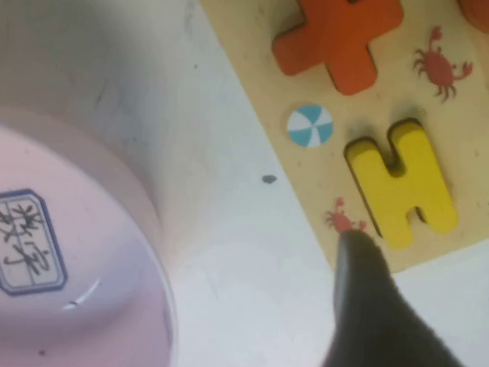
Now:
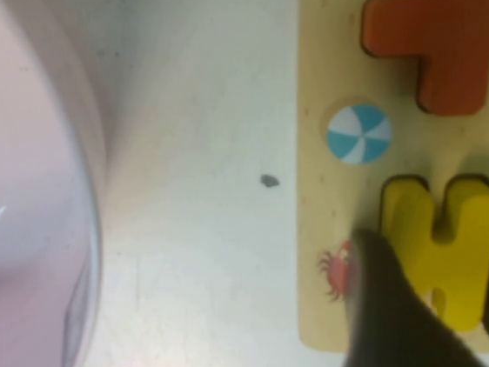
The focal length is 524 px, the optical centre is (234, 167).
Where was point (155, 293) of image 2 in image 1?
[226, 287]
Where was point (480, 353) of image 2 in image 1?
[473, 242]
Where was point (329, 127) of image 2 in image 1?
[288, 129]
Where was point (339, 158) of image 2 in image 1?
[305, 146]
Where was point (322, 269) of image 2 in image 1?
[330, 225]
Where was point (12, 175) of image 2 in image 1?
[101, 242]
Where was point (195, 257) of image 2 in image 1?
[242, 251]
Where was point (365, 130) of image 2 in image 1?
[313, 122]
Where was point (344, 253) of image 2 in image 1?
[340, 208]
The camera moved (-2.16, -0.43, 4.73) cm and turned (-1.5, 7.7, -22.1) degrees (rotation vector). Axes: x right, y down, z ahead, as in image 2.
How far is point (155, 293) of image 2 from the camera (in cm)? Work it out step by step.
Match in image 1: (226, 287)
Lens distortion: small
Without the rotation = (226, 287) rotated by (1.5, -7.7, 22.1) degrees = (114, 249)
Shift in y = 249 - 293 = -44 px
Pixels from centre = 249 - 167 = 82 px
Depth = (focal length * move down - pixels from centre * move ahead) / shift = (524 * (-0.43) - 82 * 4.73) / (-44) = (-225.32 - 387.86) / (-44) = -613.18 / (-44) = 13.9 cm
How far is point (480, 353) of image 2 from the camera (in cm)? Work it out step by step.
Match in image 1: (473, 242)
Lens distortion: small
Without the rotation = (473, 242) rotated by (1.5, -7.7, 22.1) degrees = (353, 292)
Shift in x = 353 - 480 = -127 px
Pixels from centre = 353 - 234 = 119 px
Depth = (focal length * move right - pixels from centre * move ahead) / shift = (524 * (-2.16) - 119 * 4.73) / (-127) = (-1131.84 - 562.87) / (-127) = -1694.71 / (-127) = 13.3 cm
